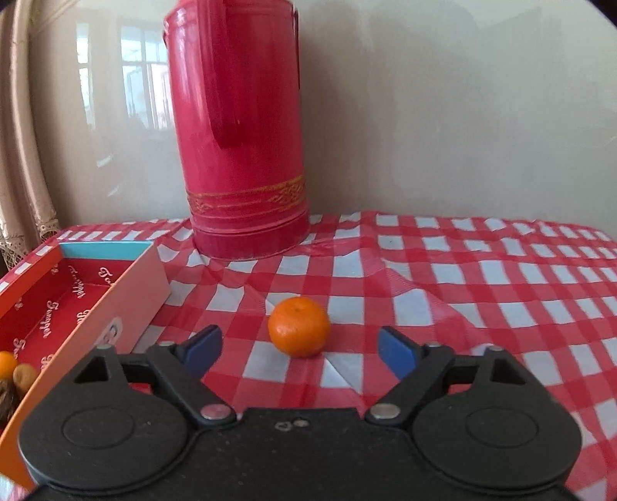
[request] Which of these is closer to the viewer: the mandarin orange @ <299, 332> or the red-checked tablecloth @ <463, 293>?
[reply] the mandarin orange
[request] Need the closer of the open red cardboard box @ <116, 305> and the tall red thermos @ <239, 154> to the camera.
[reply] the open red cardboard box
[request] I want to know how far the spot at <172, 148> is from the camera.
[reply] 0.401 meters
